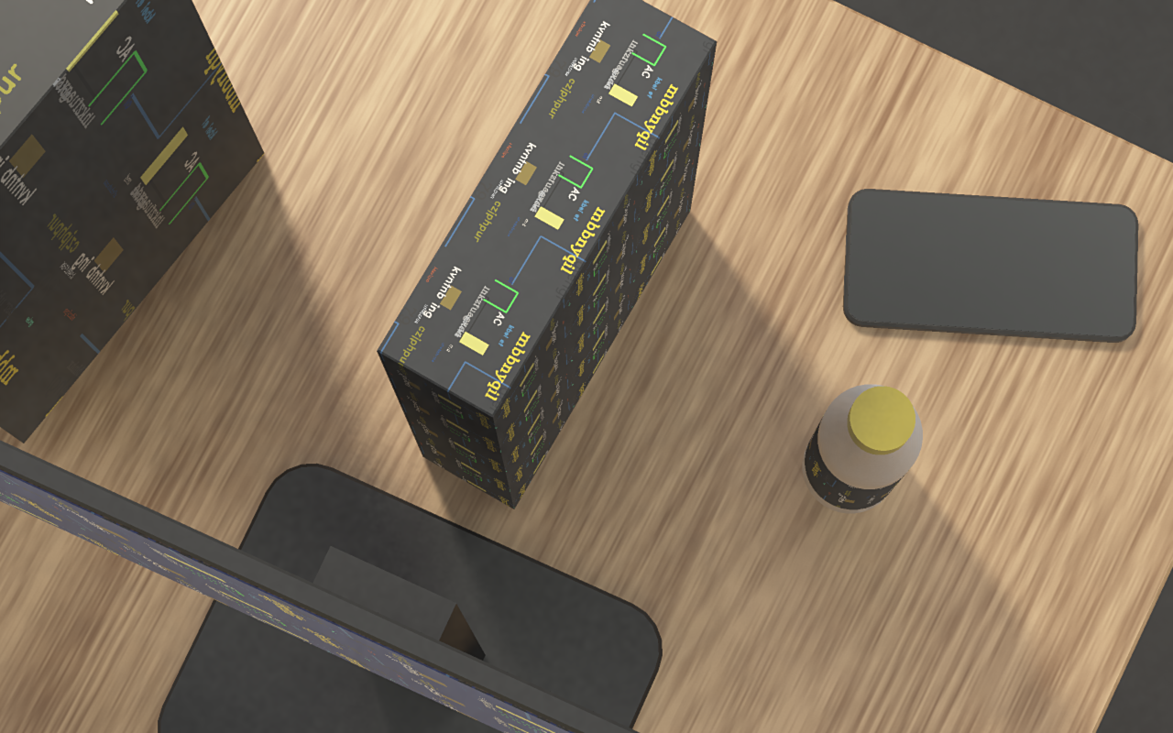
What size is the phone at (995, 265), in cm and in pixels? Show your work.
Physical size ~ 15.2 cm
Opposite edges: (845, 256), (1137, 274)
Size in pixels = sqrt((1137 - 845)**2 + (274 - 256)**2) = 293 px
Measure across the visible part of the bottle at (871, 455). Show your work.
Physical size ~ 4.7 cm
Opposite edges: (822, 416), (900, 479)
Size in pixels = sqrt((900 - 822)**2 + (479 - 416)**2) = 100 px
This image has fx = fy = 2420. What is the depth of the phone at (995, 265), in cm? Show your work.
Distance from the camera = focal length * physical size / size in pixels = 2420 * 15.2 / 293 = 125.5 cm
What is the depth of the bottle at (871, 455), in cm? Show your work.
Distance from the camera = focal length * physical size / size in pixels = 2420 * 4.7 / 100 = 113.7 cm
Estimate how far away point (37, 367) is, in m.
1.191
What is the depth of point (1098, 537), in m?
1.242
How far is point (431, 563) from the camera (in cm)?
123.0
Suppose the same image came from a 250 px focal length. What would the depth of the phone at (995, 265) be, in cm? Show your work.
Distance from the camera = focal length * physical size / size in pixels = 250 * 15.2 / 293 = 13.0 cm
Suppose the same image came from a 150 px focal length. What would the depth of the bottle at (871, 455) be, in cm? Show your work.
Distance from the camera = focal length * physical size / size in pixels = 150 * 4.7 / 100 = 7.0 cm
